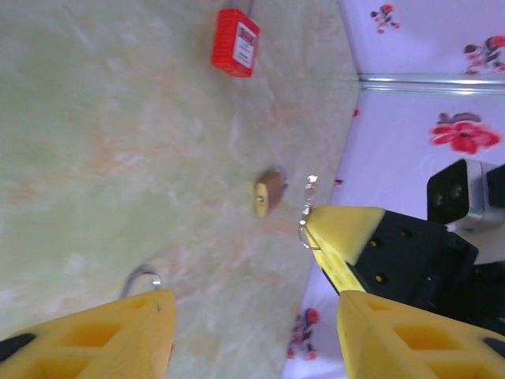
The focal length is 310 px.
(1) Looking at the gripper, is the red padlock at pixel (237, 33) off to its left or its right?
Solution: left
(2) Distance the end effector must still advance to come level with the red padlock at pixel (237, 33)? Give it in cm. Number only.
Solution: 21.8
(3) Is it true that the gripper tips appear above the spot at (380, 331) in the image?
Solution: yes
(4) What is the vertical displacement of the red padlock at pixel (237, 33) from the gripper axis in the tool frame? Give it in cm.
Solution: 6.0 up
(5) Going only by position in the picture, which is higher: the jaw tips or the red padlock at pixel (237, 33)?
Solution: the red padlock at pixel (237, 33)
